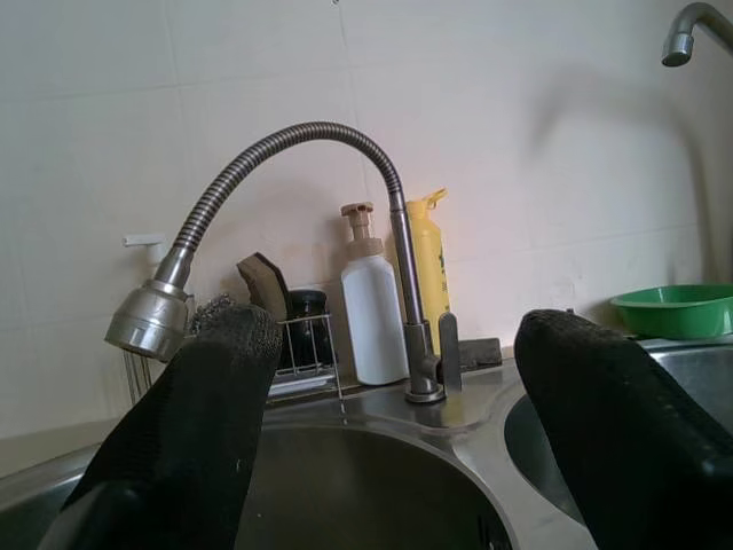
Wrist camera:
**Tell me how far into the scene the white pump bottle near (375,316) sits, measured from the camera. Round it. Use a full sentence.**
Judging by eye, the white pump bottle near (375,316) is 48 cm from the camera.

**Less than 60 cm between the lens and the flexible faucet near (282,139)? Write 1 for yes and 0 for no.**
1

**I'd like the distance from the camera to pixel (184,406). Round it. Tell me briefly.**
The z-distance from the camera to pixel (184,406) is 6 cm.

